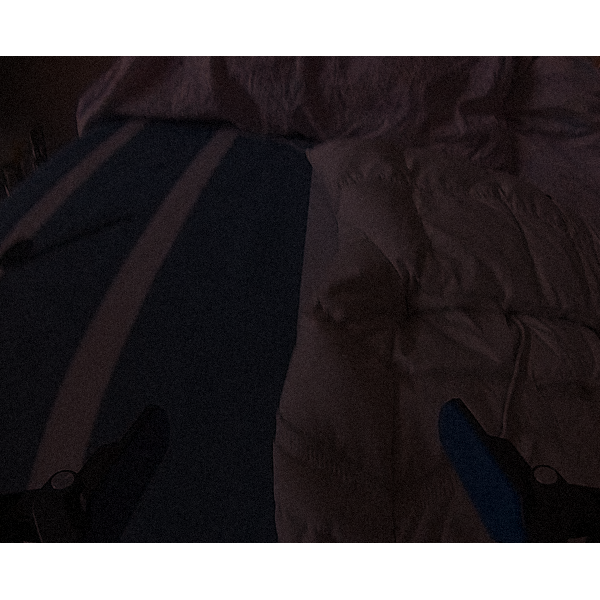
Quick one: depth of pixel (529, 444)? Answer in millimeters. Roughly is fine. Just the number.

136

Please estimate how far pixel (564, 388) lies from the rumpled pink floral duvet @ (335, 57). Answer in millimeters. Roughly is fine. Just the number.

425

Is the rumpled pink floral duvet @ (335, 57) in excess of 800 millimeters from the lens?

No

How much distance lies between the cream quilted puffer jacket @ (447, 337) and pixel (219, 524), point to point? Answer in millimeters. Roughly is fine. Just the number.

160

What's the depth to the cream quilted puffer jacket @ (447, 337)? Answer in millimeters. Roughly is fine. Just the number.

189

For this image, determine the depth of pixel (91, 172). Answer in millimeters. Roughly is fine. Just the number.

301

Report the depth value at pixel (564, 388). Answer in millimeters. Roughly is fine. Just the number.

170

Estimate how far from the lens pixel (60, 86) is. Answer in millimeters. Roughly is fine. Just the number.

514

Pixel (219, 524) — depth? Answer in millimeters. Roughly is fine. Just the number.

136

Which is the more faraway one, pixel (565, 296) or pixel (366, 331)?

pixel (565, 296)

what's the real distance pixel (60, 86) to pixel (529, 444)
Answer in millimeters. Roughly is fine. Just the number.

928

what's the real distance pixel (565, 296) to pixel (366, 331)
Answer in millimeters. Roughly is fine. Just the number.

185

